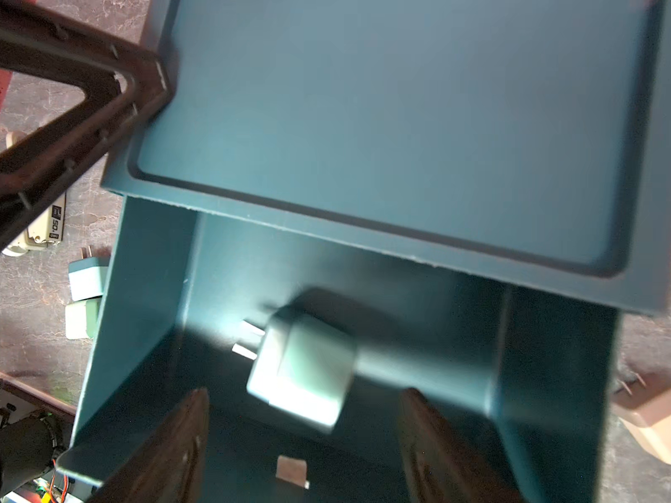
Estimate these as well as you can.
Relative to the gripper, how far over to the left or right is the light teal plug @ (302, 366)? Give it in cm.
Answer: right 0.1
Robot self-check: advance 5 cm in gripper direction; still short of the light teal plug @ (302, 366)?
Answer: No.
